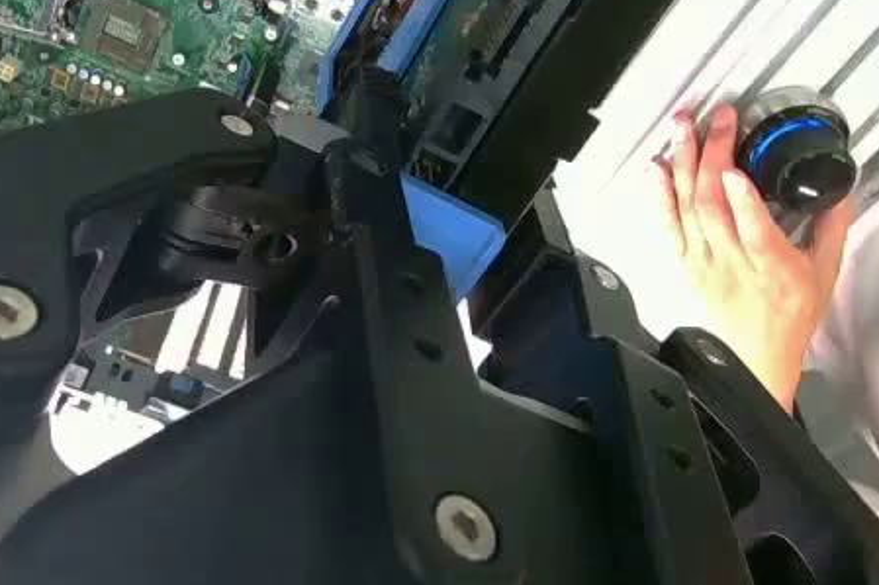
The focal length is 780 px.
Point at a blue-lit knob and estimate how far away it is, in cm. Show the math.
Location: (795, 135)
Opposite edges: (796, 89), (796, 210)
Size in the image = 210 - 89 = 121 px
Real size ≈ 7.3 cm
Depth = focal length × real size / size in the image = 780 × 7.3 / 121 = 47.1 cm
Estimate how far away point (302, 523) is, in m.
0.065
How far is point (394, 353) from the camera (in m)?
0.078
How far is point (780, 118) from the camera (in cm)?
45.8
